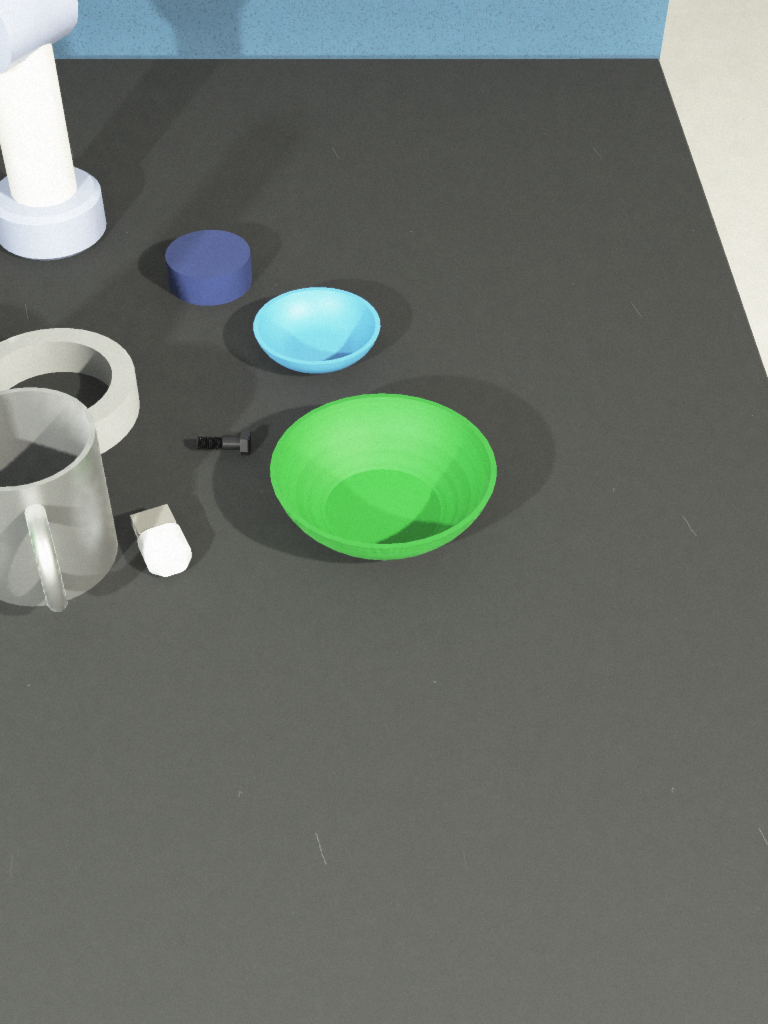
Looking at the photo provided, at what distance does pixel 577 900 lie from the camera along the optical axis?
0.587m

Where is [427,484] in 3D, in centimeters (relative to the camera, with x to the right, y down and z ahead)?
(2.5, -1.6, 76.7)

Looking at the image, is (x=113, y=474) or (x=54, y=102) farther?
(x=54, y=102)

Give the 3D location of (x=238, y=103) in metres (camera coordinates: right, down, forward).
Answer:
(-0.118, -0.332, 1.088)

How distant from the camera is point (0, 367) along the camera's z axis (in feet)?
2.678

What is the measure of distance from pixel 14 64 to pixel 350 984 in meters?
0.589

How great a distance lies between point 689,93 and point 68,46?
1576mm

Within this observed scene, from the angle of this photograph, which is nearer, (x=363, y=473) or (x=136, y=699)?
(x=136, y=699)

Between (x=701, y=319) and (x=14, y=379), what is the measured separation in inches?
17.52

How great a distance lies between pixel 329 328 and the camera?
0.870m

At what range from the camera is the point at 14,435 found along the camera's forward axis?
28.24 inches

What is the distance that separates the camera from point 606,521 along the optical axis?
75.2cm

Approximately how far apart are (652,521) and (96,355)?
0.350 meters

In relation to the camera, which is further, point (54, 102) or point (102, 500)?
point (54, 102)

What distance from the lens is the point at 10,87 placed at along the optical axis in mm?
852

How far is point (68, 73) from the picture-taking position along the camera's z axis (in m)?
1.123

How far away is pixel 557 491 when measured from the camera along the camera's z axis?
0.769m
